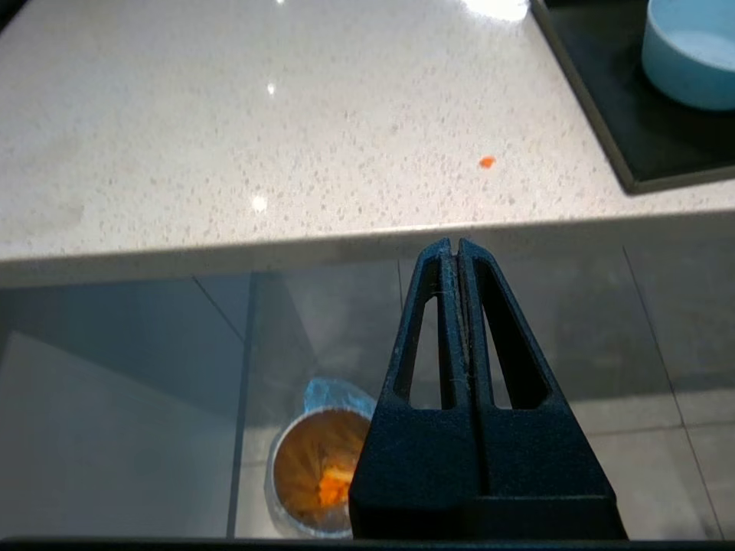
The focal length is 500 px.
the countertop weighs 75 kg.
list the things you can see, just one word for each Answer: gripper, counter, bowl, bin, floor, scrap
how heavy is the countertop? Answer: the countertop weighs 75 kg.
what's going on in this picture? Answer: a closed black gripper is held near the edge of a pale speckled counter, with a lined bin on the tiled floor below and a light blue bowl on a black surface at the upper right.
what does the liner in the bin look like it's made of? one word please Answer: plastic
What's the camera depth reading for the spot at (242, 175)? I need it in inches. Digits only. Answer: 15.0
